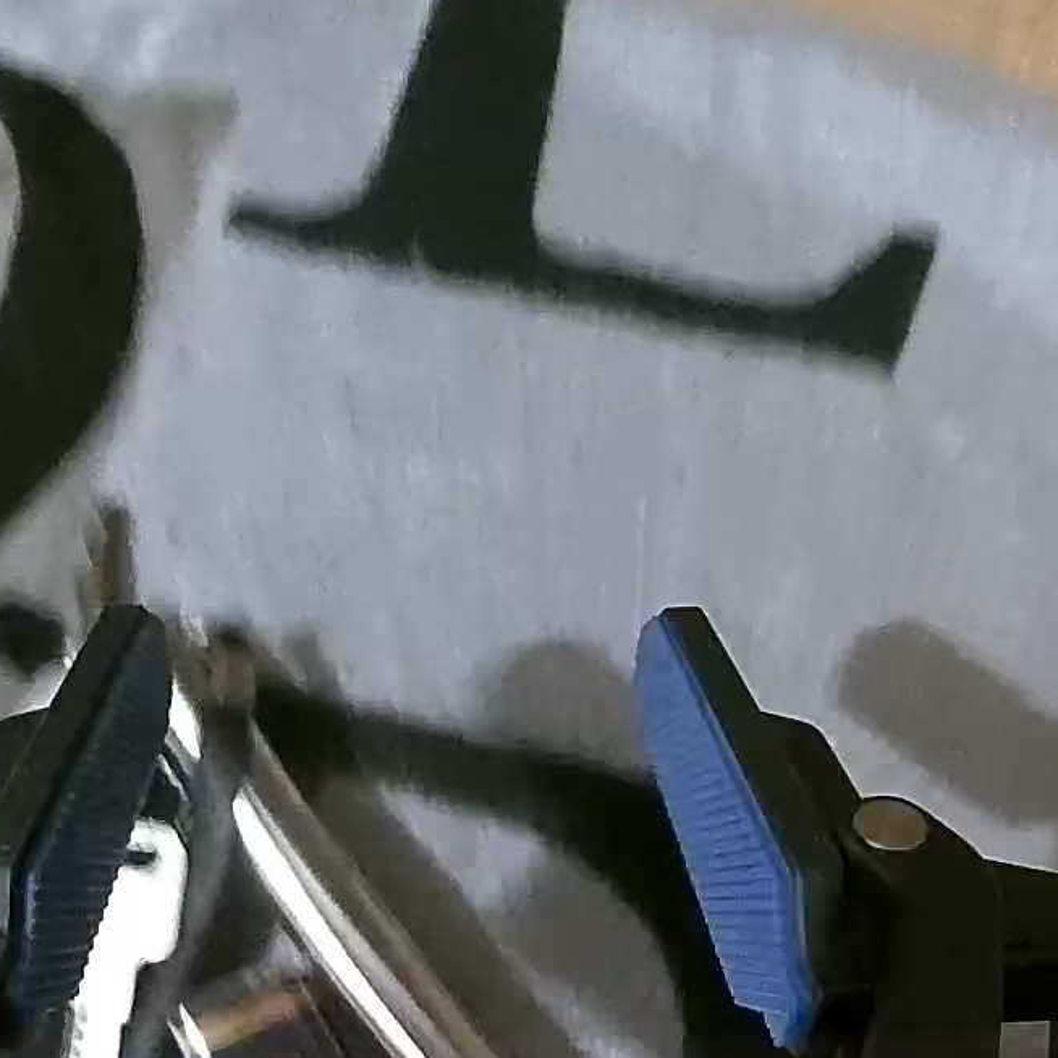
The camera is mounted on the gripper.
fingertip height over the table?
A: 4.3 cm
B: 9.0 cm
A

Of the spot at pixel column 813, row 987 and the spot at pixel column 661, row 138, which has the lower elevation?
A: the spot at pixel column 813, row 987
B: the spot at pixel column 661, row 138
B

